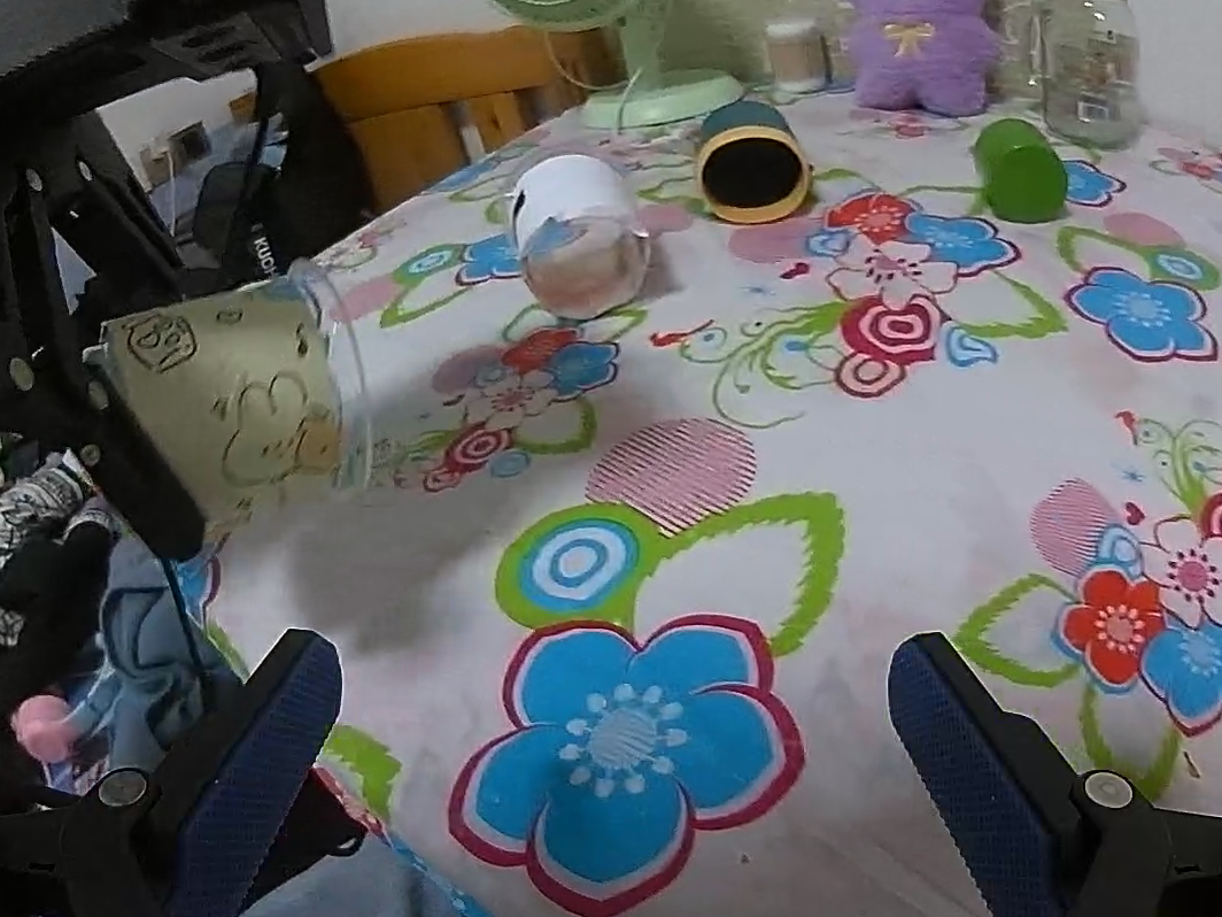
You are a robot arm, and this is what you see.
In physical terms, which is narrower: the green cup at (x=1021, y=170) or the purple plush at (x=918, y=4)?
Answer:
The green cup
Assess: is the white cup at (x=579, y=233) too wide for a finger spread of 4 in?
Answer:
No
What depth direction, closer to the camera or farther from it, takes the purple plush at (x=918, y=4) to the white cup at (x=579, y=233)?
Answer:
Closer
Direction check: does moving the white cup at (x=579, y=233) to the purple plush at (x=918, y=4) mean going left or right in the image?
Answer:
Right
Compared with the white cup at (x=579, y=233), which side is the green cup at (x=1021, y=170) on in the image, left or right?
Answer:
Right
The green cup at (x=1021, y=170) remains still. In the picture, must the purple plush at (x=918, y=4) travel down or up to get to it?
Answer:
Down
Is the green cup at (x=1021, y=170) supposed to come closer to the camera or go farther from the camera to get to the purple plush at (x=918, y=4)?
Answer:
Farther
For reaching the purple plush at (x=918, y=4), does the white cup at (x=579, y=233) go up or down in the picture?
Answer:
Up
